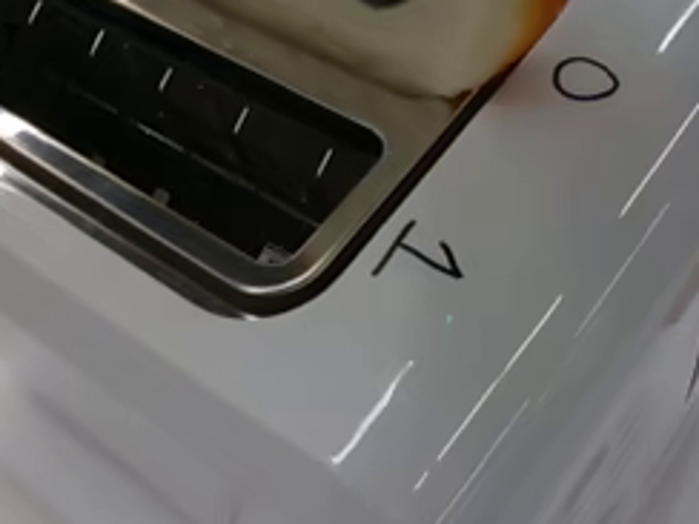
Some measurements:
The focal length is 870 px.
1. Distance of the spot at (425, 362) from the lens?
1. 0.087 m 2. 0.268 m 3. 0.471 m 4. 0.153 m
4
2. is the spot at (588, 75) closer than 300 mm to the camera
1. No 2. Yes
2
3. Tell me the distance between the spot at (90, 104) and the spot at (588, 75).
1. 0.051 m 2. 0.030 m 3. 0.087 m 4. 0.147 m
4
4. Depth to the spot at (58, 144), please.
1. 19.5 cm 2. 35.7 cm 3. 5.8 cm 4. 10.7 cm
1
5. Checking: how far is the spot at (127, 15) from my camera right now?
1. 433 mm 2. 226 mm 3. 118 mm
2
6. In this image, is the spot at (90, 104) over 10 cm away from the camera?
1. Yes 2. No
1
